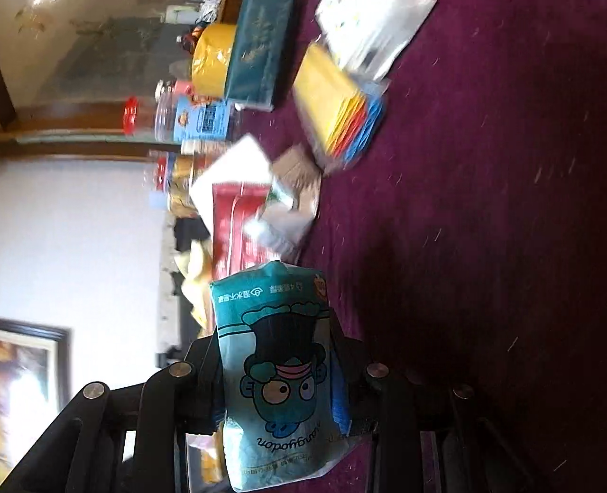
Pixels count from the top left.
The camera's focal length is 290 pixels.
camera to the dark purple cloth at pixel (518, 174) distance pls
2.4 in
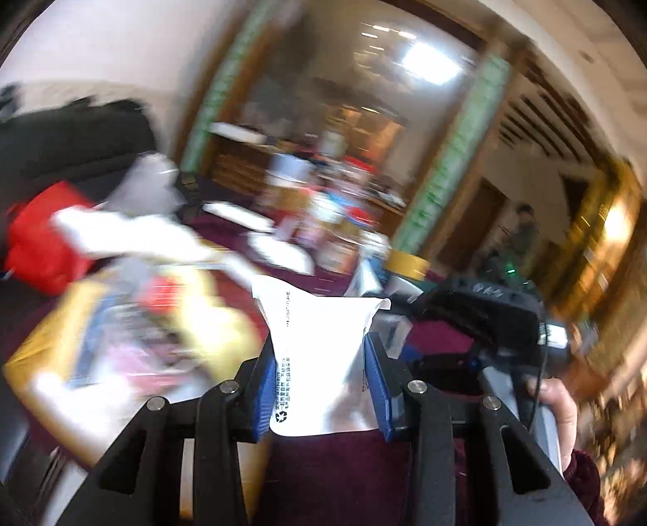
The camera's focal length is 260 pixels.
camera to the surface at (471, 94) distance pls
44.7 in
